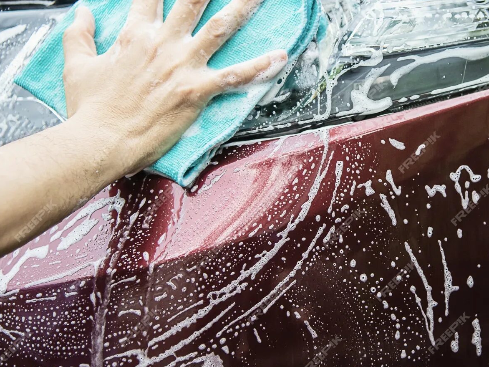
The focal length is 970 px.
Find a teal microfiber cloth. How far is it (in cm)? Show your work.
Location: (250, 41)
Edges: (30, 59), (318, 21)
Apparent span = sqrt((318 - 30)**2 + (59 - 21)**2) = 290 px
Actual span ~ 22.5 cm
Depth = focal length * actual span / apparent span = 970 * 22.5 / 290 = 75.3 cm
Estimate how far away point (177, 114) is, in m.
0.73
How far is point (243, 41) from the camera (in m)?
0.75
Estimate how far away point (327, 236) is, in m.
0.72
